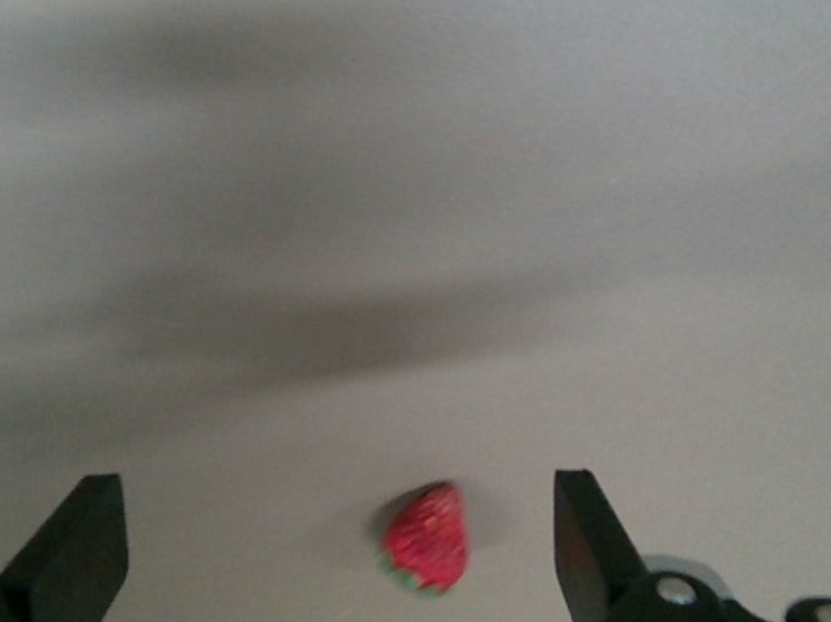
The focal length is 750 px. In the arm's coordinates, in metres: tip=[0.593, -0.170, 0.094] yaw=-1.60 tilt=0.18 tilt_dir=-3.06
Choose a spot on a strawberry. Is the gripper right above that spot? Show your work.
Strawberry: pixel (427, 541)
Going straight down, the gripper lands at: (350, 303)
Offset right in the image ≈ 0.027 m
Offset up in the image ≈ -0.090 m
Image right, in the arm's axes = (cos(yaw), sin(yaw)) = (cos(-1.60), sin(-1.60)) = (-0.029, -1.000)
Image up, in the arm's axes = (-sin(yaw), cos(yaw)) = (1.000, -0.029)
Move = offset right · image right + offset up · image up = 0.027 · (-0.029, -1.000) + (-0.090) · (1.000, -0.029) = (-0.091, -0.024) m
Target = tip + move = (0.593, -0.170) + (-0.091, -0.024) = (0.502, -0.194) m
Length of the move = √((-0.091)² + (-0.024)²) = 0.094 m
Lined up (within 0.02 m)? 0.094 ≥ 0.02, so no
